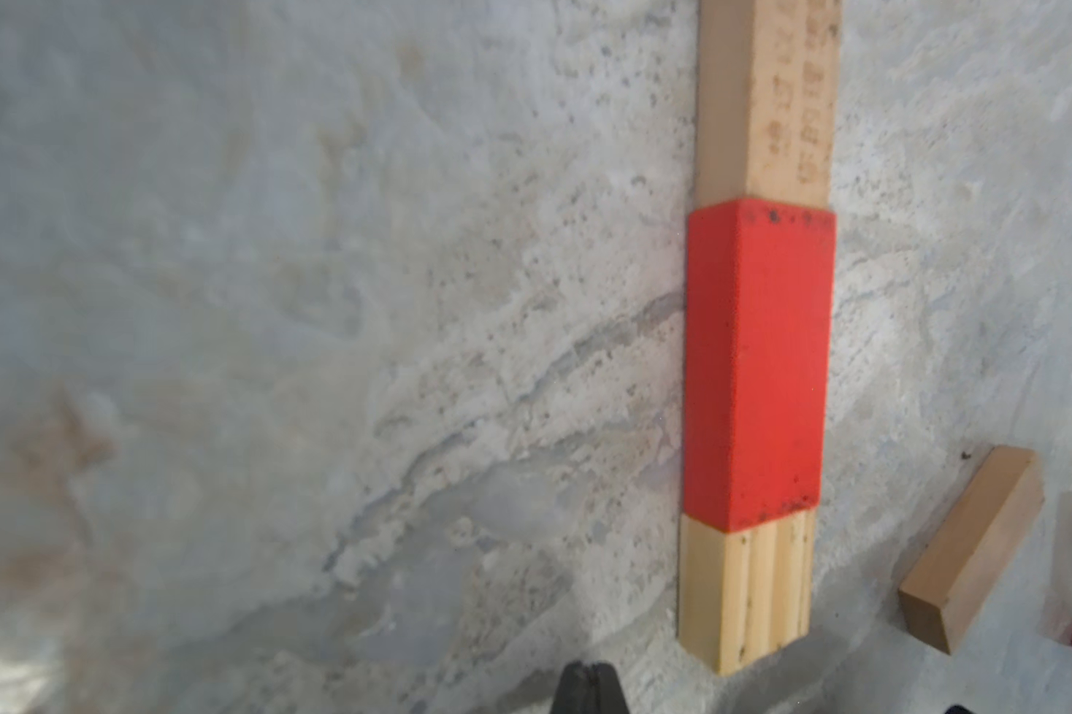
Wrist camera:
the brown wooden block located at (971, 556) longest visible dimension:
7.7 centimetres.
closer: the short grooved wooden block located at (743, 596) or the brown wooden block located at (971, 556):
The short grooved wooden block.
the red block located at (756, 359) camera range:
9.2 centimetres.
